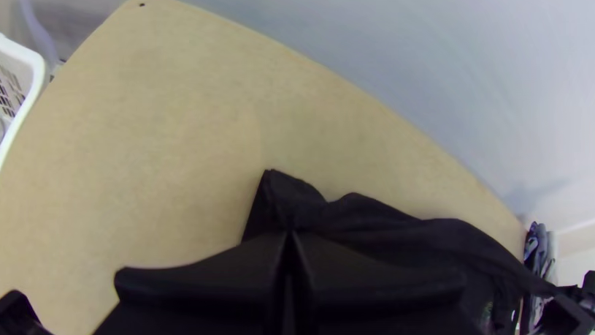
> What's the straight distance from pixel x=427, y=9 over to the t-shirt at x=409, y=236?
25.8cm
> Depth estimate for the t-shirt at x=409, y=236, please.
22.8cm
> Tell me the distance from the camera to pixel x=248, y=9.
28.0cm
> How far is pixel x=125, y=79 from me, looking through this camera?
17.1cm
> Do you think pixel x=456, y=143 or pixel x=202, y=6 is closer to the camera?
pixel x=202, y=6
> Compare the depth of pixel x=285, y=141 and pixel x=361, y=111; which is closer to the camera?
pixel x=285, y=141
> Is distance camera to pixel x=427, y=9 smaller than 50cm? Write 1 for yes and 0 for no.
1
